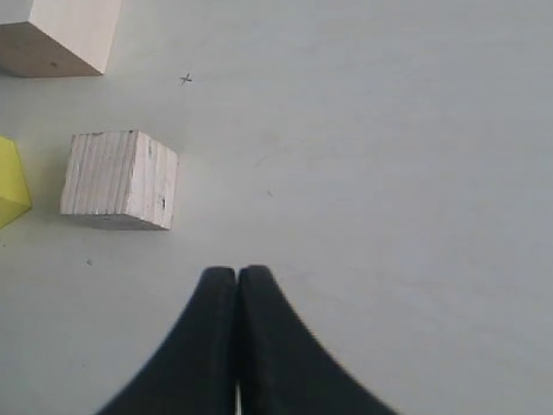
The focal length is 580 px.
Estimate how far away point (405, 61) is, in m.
0.330
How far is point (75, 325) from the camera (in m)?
0.368
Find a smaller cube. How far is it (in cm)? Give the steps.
Location: (120, 182)
Opposite edges: (67, 174), (175, 185)
Apparent size = √((175 - 67)² + (185 - 174)²) = 109 px
Actual size ≈ 6.4 cm
Depth = focal length × actual size / apparent size = 580 × 6.4 / 109 = 34.1 cm
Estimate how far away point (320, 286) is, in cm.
31.1
